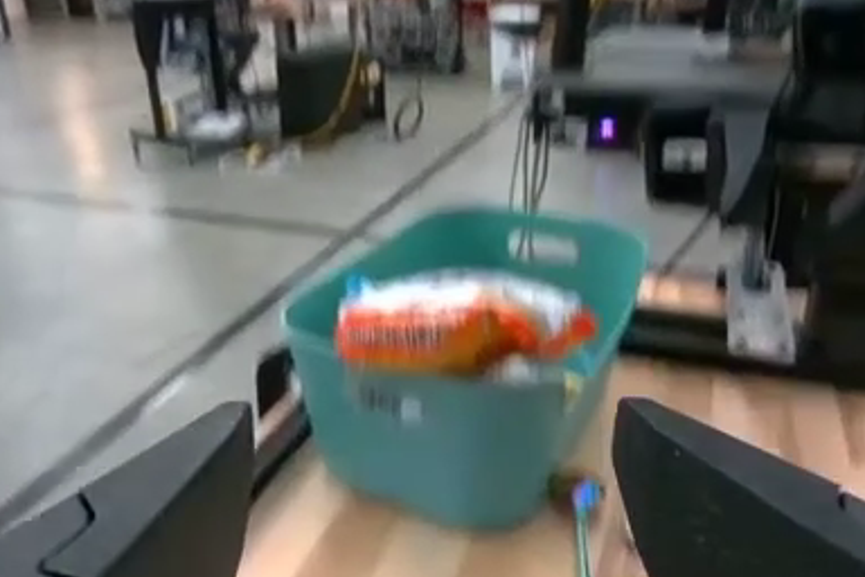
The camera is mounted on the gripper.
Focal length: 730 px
What's the remaining forward stroke to the teal bin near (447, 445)?
1: 132 millimeters
2: 263 millimeters
2
Up or down in my own frame, to aim at the teal bin?
1: down
2: up
1
How far into the scene is the snack bag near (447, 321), counting from the camera?
1: 687 millimeters
2: 358 millimeters
2
Tell me the sideways distance I'd have to cover to line up with the teal bin.
1: right: 31 millimeters
2: left: 31 millimeters
1
